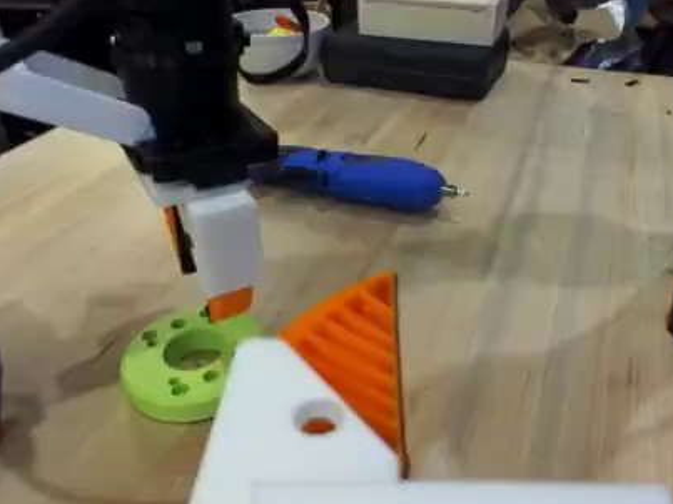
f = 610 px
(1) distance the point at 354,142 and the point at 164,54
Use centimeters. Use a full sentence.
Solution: A straight line from the point at 354,142 to the point at 164,54 would be 41.2 centimetres long.
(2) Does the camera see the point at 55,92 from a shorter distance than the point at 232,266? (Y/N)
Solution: Y.
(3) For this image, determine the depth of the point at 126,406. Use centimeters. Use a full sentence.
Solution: Relative to the camera, the point at 126,406 sits at a depth of 38.1 centimetres.
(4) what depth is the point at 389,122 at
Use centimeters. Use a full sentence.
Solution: The estimated depth of the point at 389,122 from the camera is 73.8 centimetres.
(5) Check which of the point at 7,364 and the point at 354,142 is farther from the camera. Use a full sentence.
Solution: For the point at 7,364 versus the point at 354,142, the deeper object is the point at 354,142.
